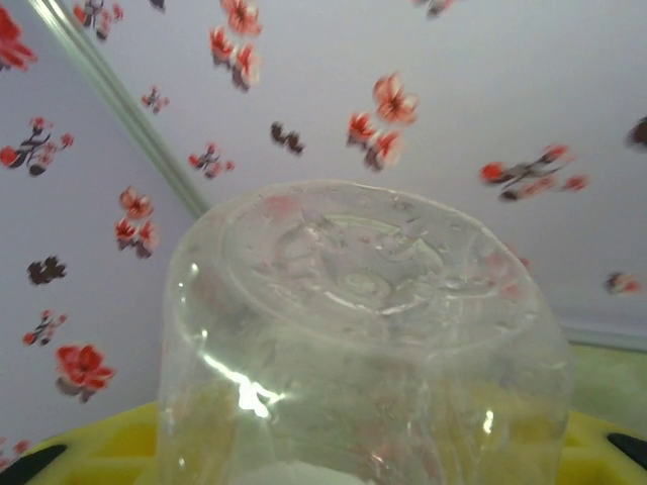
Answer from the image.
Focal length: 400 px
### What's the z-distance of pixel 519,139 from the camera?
~47.1 cm

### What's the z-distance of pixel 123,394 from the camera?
~77.5 cm

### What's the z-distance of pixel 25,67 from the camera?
~64.7 cm

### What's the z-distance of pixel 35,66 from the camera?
~65.7 cm

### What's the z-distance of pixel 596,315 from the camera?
~59.2 cm

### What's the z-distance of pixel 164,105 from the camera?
~73.1 cm

